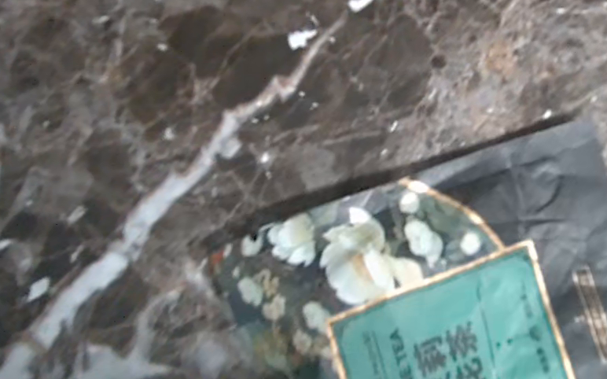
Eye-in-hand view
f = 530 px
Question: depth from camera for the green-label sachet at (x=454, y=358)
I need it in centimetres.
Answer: Estimated at 11.0 centimetres.

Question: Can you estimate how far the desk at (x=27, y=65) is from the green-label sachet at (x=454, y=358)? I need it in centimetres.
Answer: About 11.0 centimetres, straight-line.

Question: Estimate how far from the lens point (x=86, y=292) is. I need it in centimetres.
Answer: That's 11.9 centimetres.

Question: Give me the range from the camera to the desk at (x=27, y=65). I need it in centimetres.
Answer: That's 12.3 centimetres.

